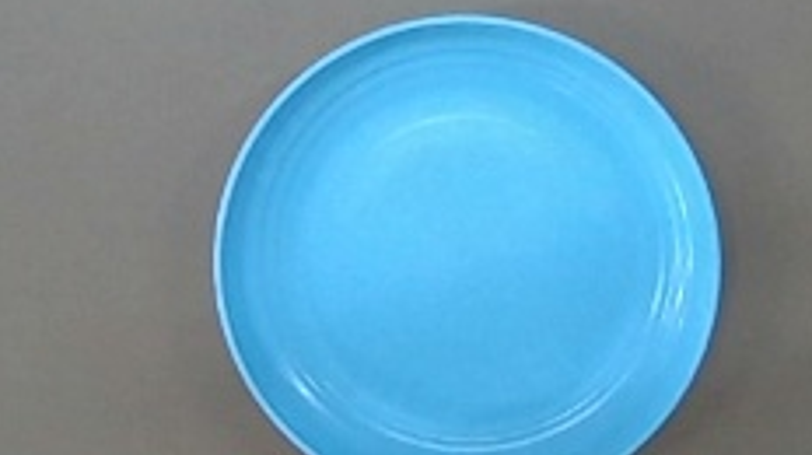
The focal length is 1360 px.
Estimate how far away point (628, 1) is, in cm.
53.6
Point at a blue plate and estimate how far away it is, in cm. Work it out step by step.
Position in the image: (467, 232)
Opposite edges: (242, 150), (692, 376)
Size in the image = √((692 − 242)² + (376 − 150)²) = 504 px
Real size ≈ 19.8 cm
Depth = focal length × real size ÷ size in the image = 1360 × 19.8 ÷ 504 = 53.4 cm
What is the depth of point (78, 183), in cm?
55.5
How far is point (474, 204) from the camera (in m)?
0.545
